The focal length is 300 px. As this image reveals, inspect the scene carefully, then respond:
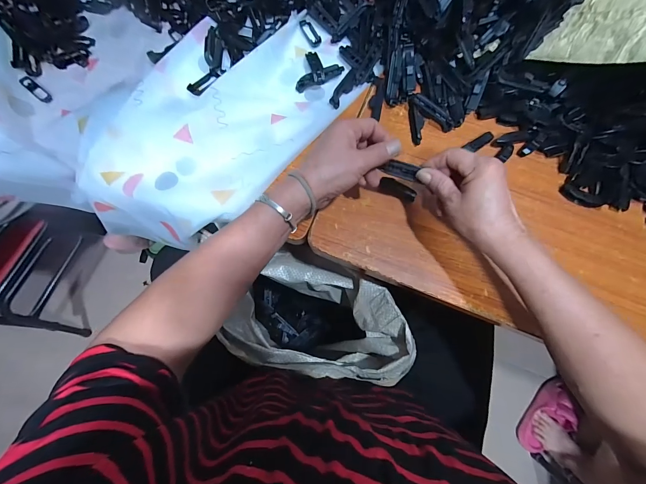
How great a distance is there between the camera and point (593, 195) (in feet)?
1.301

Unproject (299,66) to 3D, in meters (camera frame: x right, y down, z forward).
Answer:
(-0.038, -0.278, 0.473)

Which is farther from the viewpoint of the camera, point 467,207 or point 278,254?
point 278,254

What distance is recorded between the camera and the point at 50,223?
72.7cm

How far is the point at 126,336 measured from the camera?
246mm

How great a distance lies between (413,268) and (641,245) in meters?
0.304

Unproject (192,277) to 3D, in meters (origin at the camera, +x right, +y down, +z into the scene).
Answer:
(-0.118, 0.032, 0.270)

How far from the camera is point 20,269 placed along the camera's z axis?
69.5 cm

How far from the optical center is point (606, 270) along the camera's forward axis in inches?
15.28

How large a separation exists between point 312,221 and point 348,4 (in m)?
0.348

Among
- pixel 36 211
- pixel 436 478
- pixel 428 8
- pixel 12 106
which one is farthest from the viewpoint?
pixel 36 211

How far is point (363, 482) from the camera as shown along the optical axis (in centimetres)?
21.8

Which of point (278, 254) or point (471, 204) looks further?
point (278, 254)

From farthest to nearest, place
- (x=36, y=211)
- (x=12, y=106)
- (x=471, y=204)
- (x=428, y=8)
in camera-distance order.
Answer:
(x=36, y=211) > (x=12, y=106) > (x=428, y=8) > (x=471, y=204)

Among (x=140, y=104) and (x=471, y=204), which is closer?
(x=471, y=204)

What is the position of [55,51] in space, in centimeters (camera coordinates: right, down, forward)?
(-41.9, -29.8, 46.9)

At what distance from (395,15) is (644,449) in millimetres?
544

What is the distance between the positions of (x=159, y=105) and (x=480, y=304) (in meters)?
0.507

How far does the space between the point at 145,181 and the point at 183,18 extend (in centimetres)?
29.2

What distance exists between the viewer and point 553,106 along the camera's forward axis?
41.4cm

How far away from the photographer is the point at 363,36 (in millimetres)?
451

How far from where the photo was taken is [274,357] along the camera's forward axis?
44.9 centimetres

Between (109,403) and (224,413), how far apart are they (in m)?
0.121
